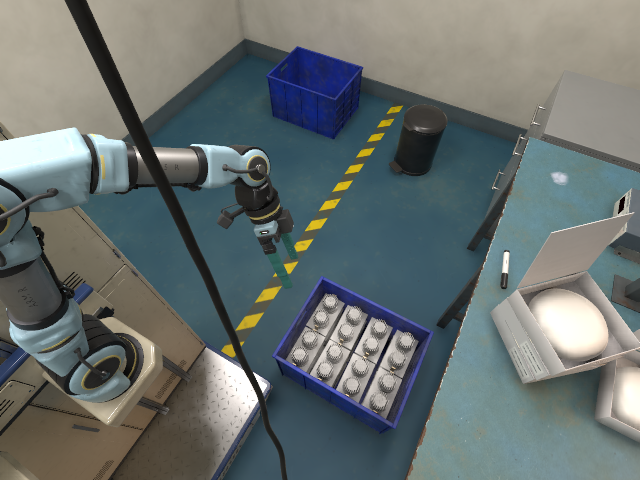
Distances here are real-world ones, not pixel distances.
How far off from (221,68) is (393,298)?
227.3cm

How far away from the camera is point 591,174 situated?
1333mm

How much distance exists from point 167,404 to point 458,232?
1.716 m

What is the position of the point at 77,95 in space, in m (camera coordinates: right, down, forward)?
(-1.337, -0.797, 1.998)

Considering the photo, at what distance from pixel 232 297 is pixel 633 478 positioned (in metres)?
1.605

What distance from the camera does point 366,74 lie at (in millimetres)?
2693

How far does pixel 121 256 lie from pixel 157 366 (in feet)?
0.983

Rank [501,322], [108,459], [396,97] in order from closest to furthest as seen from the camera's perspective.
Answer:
[501,322]
[108,459]
[396,97]

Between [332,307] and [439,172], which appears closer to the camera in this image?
[332,307]

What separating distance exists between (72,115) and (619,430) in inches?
104.62

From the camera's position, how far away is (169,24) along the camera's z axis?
2.322m

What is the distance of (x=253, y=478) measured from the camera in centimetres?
147.1

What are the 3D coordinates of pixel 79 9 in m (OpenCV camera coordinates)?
(-0.069, -0.066, 0.104)

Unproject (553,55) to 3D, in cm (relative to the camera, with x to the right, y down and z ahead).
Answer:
(129.9, -102.7, 201.6)

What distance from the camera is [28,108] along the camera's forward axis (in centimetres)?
181.3

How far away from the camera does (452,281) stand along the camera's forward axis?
1.940m

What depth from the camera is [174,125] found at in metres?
2.610

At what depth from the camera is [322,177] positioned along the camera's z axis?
2339 millimetres

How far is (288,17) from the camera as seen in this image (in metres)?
2.658

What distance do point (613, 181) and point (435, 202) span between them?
0.979 metres

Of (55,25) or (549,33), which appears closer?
(55,25)

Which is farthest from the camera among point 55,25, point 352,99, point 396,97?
point 396,97

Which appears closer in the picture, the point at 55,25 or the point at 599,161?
the point at 599,161
